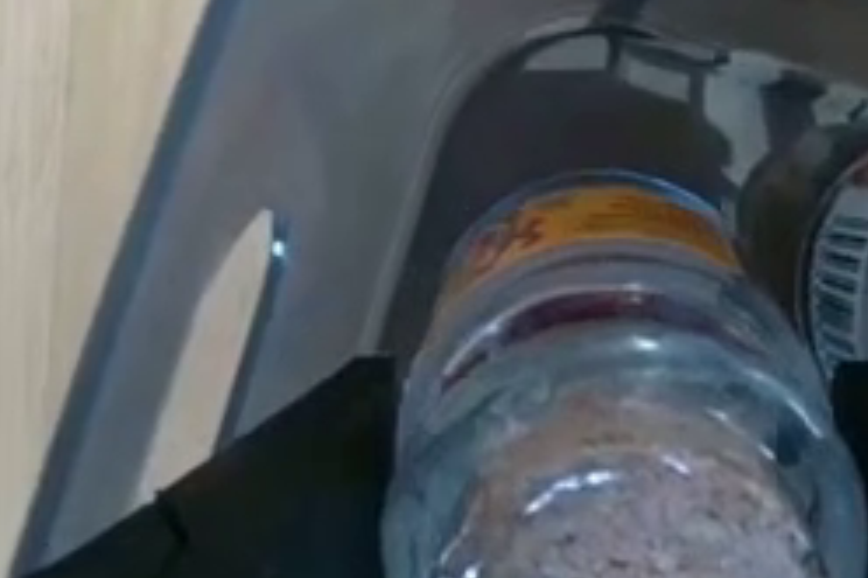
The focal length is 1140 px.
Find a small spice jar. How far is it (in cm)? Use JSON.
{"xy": [621, 509], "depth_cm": 7.7}
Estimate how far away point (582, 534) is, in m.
0.077
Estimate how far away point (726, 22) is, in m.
0.146
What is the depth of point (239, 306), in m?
0.147
